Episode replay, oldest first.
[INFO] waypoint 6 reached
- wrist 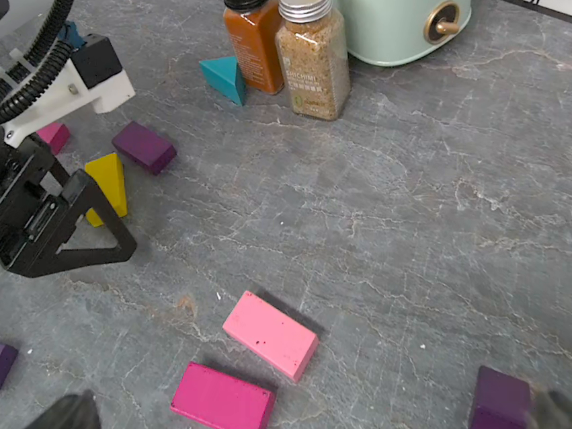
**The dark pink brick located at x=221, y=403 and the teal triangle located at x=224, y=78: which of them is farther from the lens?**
The teal triangle

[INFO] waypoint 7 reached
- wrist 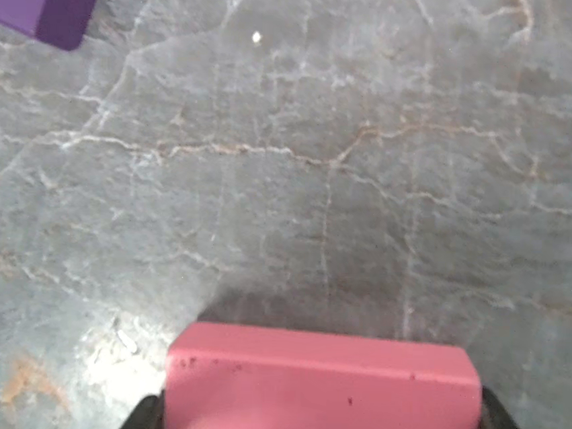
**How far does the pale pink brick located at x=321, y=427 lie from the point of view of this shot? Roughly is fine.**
Around 0.09 m

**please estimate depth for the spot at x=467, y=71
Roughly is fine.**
Around 0.09 m

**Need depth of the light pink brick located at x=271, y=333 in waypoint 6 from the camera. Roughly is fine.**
Around 0.31 m

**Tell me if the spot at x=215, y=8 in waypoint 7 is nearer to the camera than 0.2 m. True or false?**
True

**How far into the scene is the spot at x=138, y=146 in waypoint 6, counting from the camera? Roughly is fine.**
Around 0.43 m

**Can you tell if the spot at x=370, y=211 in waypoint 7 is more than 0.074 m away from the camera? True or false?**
True

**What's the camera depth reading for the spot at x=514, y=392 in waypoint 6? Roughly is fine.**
Around 0.27 m

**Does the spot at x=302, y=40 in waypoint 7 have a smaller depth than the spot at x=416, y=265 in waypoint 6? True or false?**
True

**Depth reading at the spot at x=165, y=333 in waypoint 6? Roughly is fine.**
Around 0.35 m

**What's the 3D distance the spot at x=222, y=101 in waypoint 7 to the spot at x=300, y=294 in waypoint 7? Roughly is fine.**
Around 0.04 m

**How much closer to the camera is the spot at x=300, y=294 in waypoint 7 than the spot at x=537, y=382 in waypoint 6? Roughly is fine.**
0.18 m

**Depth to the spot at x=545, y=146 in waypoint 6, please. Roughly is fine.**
Around 0.36 m

